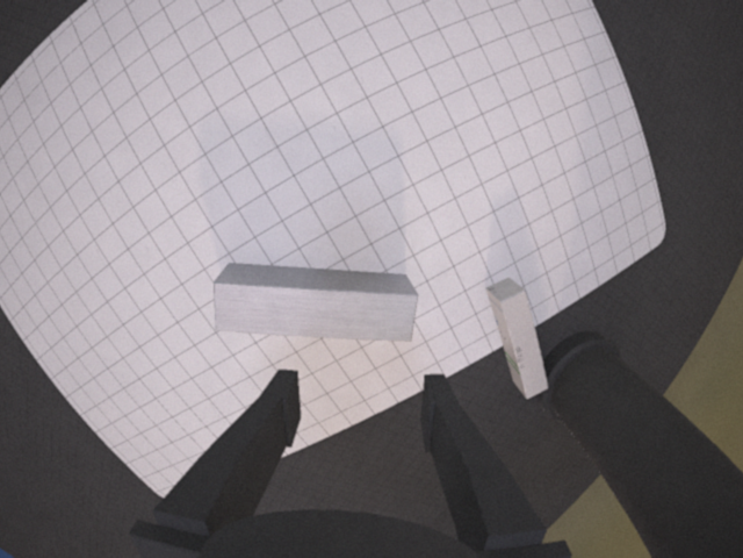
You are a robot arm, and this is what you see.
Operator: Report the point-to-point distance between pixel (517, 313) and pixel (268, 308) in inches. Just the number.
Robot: 6.7
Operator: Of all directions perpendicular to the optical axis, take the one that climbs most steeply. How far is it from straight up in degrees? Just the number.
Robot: 70
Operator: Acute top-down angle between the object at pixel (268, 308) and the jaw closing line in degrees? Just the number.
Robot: 5
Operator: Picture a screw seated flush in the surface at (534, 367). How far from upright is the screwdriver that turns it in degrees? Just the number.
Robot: 0
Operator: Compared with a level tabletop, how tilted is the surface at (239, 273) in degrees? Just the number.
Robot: 90
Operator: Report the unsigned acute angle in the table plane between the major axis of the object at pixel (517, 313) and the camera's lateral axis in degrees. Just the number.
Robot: 67
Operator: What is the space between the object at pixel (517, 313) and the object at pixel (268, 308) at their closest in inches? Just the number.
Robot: 2.5
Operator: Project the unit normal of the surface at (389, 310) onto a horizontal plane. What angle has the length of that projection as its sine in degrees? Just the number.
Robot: 0
